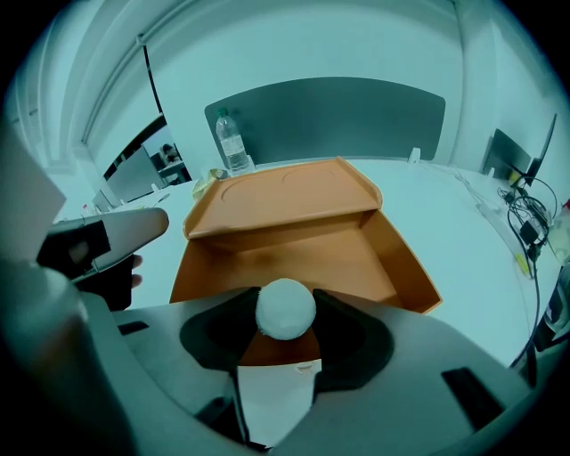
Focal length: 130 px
Question: Compute the norm of the vector from point <278, 235> to point <225, 301>. (in metres)
Answer: Estimated: 0.124 m.

Question: Compute the norm of the vector from point <201, 255> to point <358, 230>. (in metres)
Answer: Estimated: 0.238 m.

Question: Compute the norm of the vector from point <260, 222> to point <240, 256>. (in metres)
Answer: Estimated: 0.080 m.

Question: Give me the difference in range between point <178, 159> and point <358, 230>, the first being farther. (in metres)
Answer: I'd say 1.660 m.

Question: Identify the one closer to the camera: point <278, 235> or point <260, 222>.
Answer: Should be point <260, 222>.

